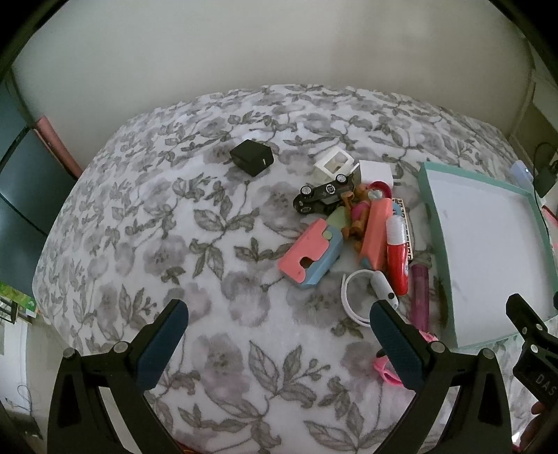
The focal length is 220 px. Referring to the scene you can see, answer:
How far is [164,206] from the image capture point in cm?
29.2

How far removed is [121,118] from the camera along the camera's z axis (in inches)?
23.38

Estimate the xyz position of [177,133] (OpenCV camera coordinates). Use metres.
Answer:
(-0.224, -0.237, 0.399)

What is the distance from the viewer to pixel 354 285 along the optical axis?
20.1 cm

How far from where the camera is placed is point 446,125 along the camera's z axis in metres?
0.299

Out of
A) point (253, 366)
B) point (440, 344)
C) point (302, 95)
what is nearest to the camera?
point (440, 344)

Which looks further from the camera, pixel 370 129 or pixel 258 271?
pixel 370 129

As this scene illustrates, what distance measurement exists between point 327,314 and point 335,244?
69mm

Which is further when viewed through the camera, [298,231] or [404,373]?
[298,231]

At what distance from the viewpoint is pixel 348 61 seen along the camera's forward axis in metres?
0.369

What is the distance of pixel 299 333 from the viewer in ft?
0.617

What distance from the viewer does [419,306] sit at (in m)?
0.172

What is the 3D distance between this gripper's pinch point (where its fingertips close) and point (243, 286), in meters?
0.095

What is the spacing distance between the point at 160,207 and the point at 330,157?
0.841ft

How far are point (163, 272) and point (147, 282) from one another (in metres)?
0.029

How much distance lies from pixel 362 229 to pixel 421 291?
9.0 centimetres

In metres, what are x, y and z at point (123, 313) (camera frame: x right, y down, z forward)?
(-0.207, 0.098, 0.220)

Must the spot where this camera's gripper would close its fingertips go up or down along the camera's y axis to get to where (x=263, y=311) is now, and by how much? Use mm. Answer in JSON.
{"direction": "down", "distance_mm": 35}

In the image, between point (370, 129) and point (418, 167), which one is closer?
point (418, 167)

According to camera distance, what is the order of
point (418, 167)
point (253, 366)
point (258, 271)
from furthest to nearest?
point (418, 167), point (258, 271), point (253, 366)

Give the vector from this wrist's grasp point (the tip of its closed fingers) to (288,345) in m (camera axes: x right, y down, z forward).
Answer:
(0.010, 0.064, 0.053)

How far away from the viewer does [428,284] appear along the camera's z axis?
17.8 centimetres

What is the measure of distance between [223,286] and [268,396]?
12.3cm

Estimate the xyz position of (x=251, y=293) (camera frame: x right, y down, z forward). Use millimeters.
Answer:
(-27, 54, 213)

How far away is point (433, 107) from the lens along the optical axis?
0.336m

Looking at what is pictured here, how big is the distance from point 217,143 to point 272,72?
296 millimetres

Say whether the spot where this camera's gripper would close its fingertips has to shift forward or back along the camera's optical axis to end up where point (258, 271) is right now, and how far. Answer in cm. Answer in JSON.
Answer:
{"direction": "forward", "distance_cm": 9.3}
